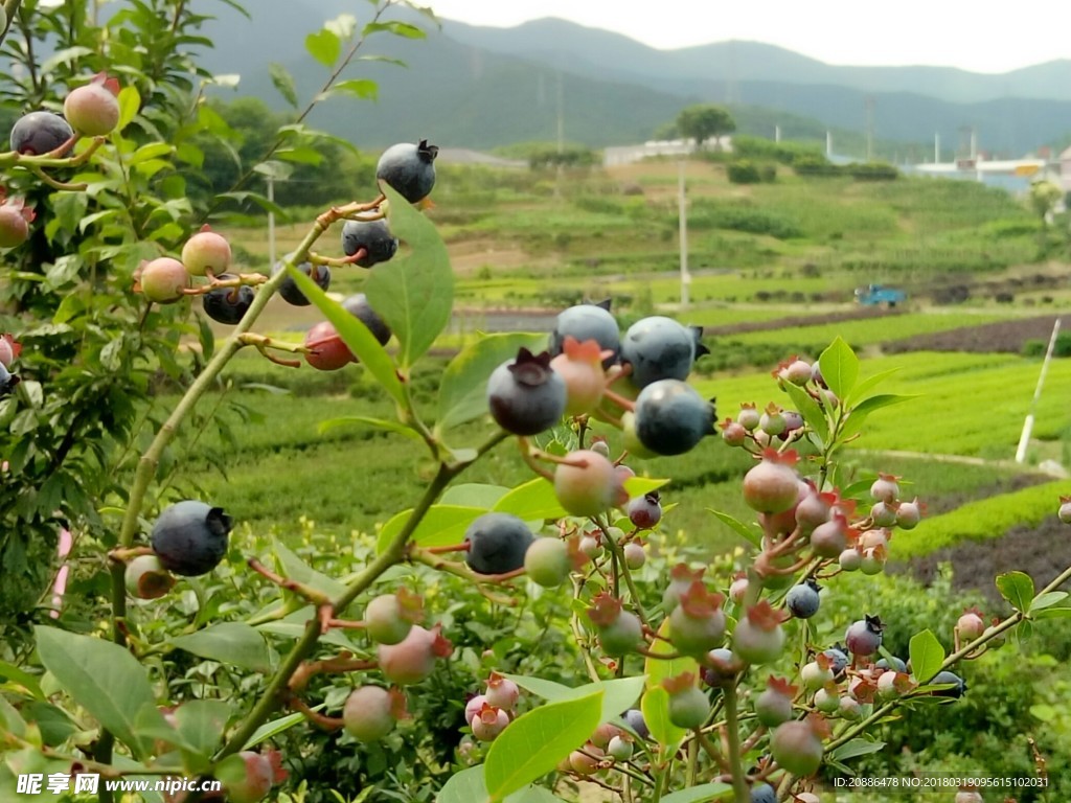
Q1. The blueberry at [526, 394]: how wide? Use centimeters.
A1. 1.5 cm

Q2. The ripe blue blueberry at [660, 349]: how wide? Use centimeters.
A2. 1.3 cm

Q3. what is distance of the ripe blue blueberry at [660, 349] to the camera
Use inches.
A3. 11.6 in

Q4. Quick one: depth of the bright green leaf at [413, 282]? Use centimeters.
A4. 29.2 cm

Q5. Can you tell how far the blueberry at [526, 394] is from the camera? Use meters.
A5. 0.288 m

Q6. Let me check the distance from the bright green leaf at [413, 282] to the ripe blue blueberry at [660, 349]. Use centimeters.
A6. 5.0 cm

